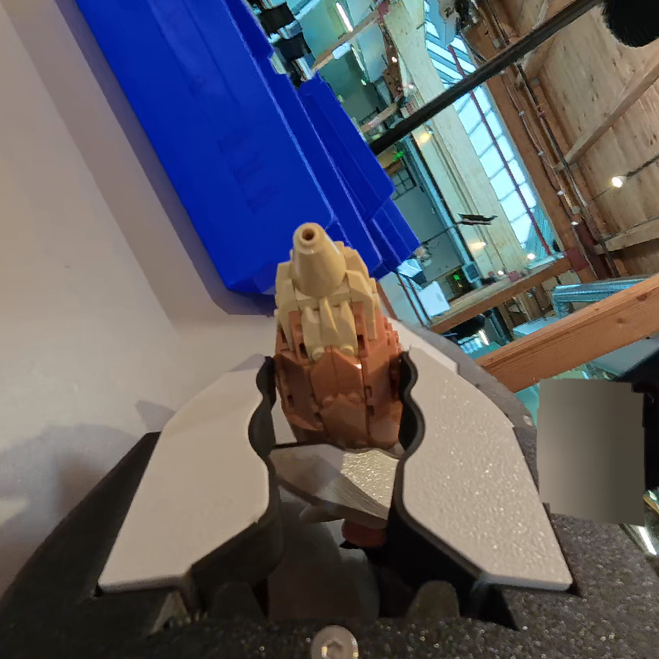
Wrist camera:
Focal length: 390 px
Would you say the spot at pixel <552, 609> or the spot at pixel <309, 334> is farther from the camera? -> The spot at pixel <309, 334>.
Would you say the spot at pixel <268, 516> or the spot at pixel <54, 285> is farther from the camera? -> The spot at pixel <54, 285>.
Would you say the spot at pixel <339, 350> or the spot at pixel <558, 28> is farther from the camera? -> The spot at pixel <558, 28>.
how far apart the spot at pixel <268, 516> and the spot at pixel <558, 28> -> About 178.1 centimeters.
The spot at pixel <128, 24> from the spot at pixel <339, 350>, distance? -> About 34.4 centimeters.
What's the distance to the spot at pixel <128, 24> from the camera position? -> About 33.1 centimeters.
